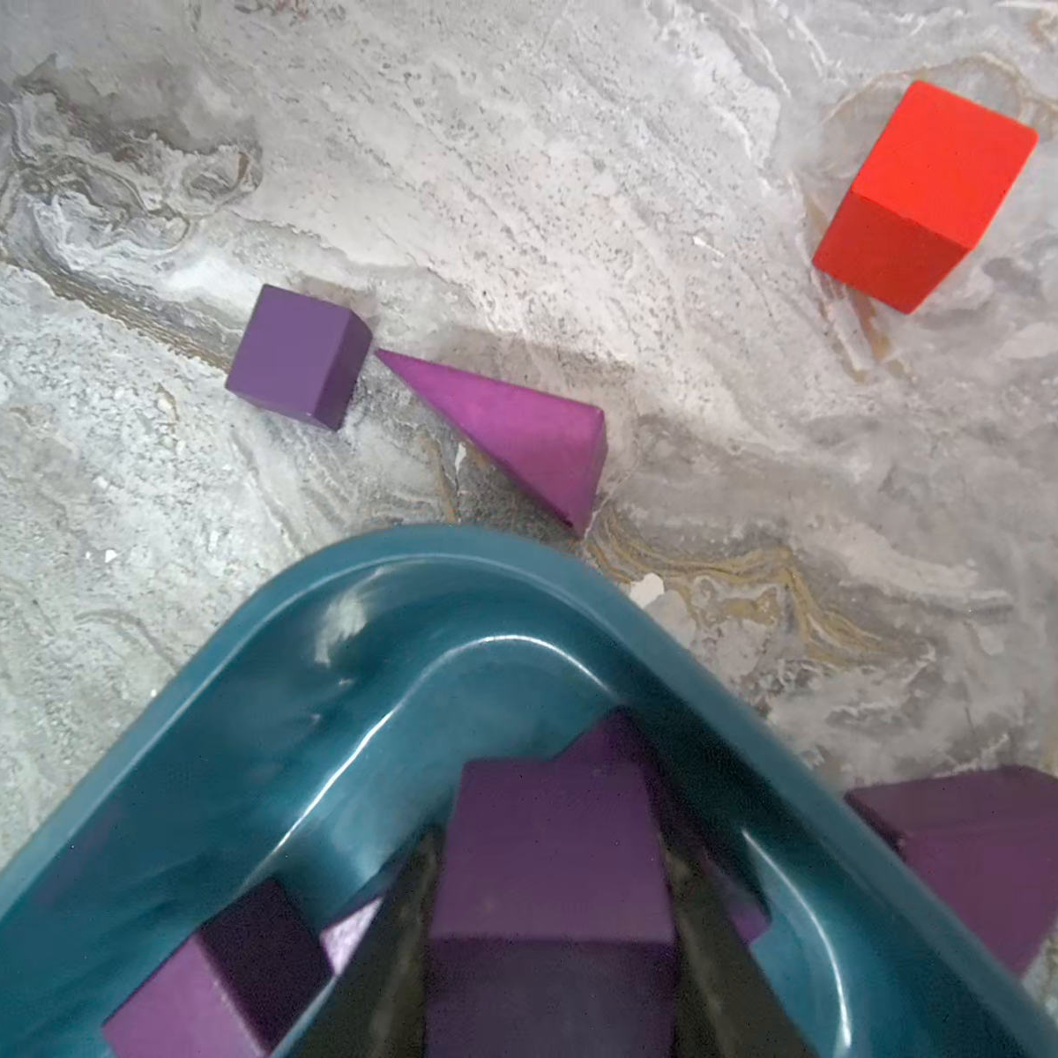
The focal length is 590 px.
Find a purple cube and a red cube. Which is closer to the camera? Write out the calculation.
Purple cube: at (303, 346), depth ≈ 16.2 cm
Red cube: at (950, 152), depth ≈ 13.0 cm
Comparison: 13.0 < 16.2
Closer to the camera: red cube
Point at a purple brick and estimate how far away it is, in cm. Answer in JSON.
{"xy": [221, 1001], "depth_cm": 12.3}
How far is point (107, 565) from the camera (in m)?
0.18
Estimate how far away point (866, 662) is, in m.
0.14
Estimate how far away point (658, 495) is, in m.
0.16
